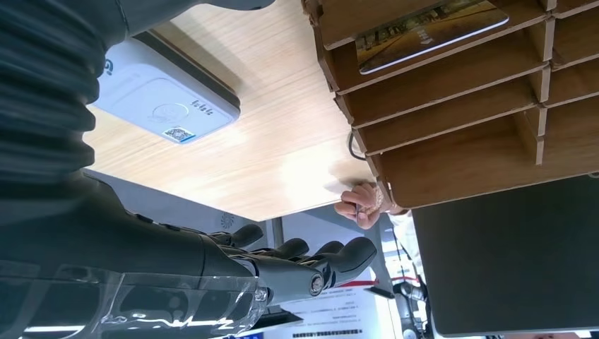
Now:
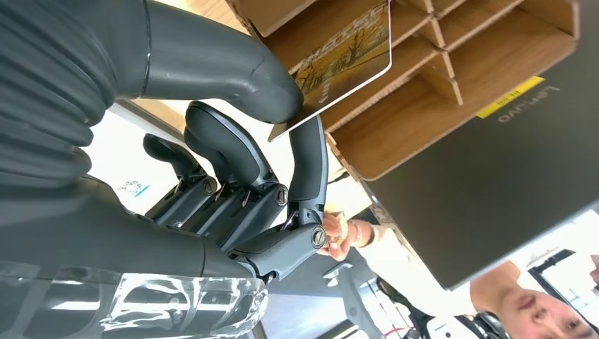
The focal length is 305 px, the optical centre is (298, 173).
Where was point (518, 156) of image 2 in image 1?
[586, 229]
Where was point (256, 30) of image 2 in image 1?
[323, 36]
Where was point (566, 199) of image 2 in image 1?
out of view
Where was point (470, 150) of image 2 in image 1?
[532, 198]
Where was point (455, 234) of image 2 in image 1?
[471, 285]
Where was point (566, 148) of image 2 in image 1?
out of view
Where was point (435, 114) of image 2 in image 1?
[504, 162]
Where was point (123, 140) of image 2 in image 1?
[176, 97]
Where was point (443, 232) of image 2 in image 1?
[459, 276]
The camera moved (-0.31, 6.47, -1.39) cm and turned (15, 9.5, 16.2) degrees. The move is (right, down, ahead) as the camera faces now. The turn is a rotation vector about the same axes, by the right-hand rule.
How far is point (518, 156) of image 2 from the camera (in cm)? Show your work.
Same point in image 1: (586, 229)
Lens distortion: small
Without the rotation = (586, 229) rotated by (-15, -9.5, -16.2) degrees = (527, 231)
Shift in y = 231 - 156 = 75 px
Pixels from centre = 231 - 173 = 58 px
Depth = (focal length · move down - pixels from centre · move ahead) / shift = (305 · 6.47 - 58 · (-1.39)) / 75 = (1973.35 - (-80.62)) / 75 = 2053.97 / 75 = 27.4 cm
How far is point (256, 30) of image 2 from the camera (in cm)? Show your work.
Same point in image 1: (323, 36)
Lens distortion: small
Without the rotation = (323, 36) rotated by (-15, -9.5, -16.2) degrees = (247, 128)
Shift in y = 128 - 30 = 98 px
Pixels from centre = 128 - 173 = -45 px
Depth = (focal length · move down - pixels from centre · move ahead) / shift = (305 · 6.47 - (-45) · (-1.39)) / 98 = (1973.35 - 62.55) / 98 = 1910.8 / 98 = 19.5 cm
